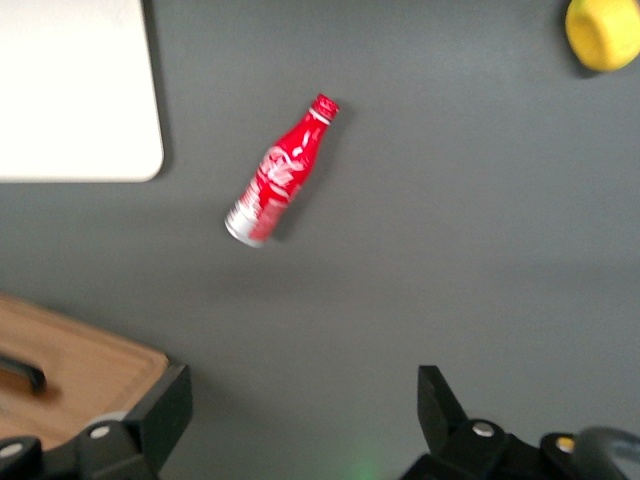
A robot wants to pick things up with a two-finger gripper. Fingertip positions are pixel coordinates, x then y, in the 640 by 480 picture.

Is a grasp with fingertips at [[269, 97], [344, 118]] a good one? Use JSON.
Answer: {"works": false, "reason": "off_balance"}

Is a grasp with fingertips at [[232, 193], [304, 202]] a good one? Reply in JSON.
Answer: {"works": true}

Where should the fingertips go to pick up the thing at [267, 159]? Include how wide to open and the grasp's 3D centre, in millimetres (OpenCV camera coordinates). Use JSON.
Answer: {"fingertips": [[257, 153], [310, 189]], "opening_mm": 72, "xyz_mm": [-46, -79, 442]}

